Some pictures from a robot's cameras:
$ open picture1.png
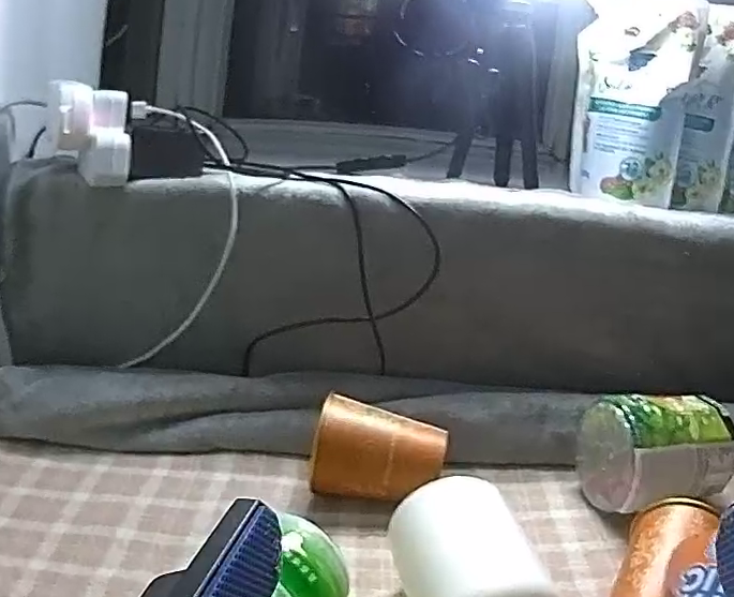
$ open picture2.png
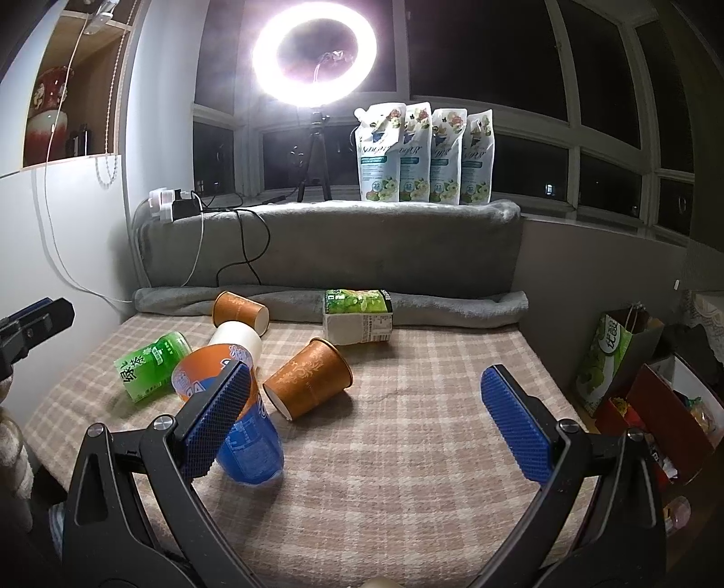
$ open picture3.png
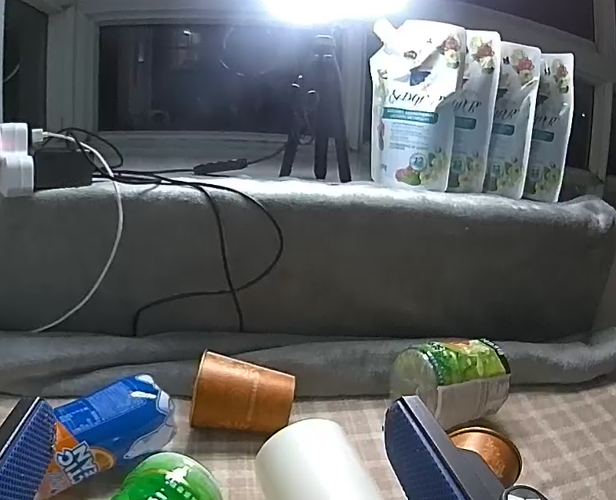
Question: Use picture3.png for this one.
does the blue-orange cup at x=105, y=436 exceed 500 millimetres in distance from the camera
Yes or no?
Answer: No.

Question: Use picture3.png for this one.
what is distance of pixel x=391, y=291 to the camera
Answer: 510 millimetres.

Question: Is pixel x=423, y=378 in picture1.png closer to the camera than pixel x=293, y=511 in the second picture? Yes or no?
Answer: No.

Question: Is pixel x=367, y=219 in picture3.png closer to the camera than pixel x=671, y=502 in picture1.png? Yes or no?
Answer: No.

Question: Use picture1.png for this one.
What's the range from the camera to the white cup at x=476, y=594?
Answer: 270 millimetres.

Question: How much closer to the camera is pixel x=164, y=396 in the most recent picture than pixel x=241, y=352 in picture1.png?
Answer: 171 millimetres.

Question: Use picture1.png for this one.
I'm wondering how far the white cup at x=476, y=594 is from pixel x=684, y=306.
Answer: 340 millimetres.

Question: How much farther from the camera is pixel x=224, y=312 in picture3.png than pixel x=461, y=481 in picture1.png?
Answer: 137 millimetres.

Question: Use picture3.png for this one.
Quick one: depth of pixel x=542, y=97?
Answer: 637 millimetres.

